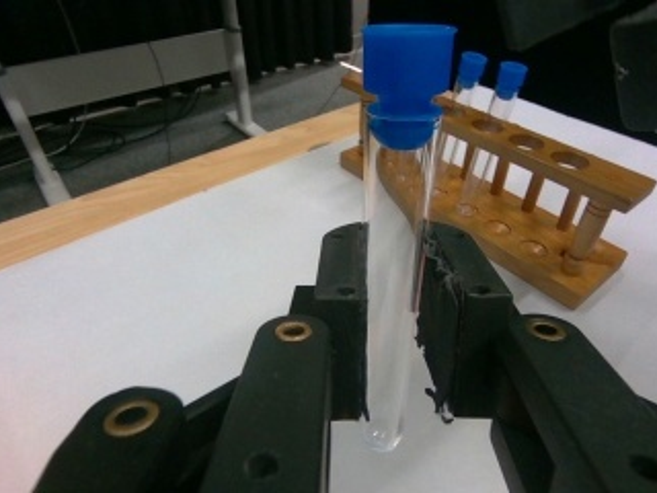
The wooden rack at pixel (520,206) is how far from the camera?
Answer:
The depth is 34.7 centimeters.
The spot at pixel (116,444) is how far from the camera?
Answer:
The depth is 5.4 centimeters.
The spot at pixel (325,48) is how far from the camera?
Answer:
The depth is 247.4 centimeters.
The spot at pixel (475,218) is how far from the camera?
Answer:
The depth is 33.6 centimeters.
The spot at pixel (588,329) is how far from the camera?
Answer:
The depth is 26.8 centimeters.
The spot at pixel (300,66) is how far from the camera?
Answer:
The depth is 249.3 centimeters.
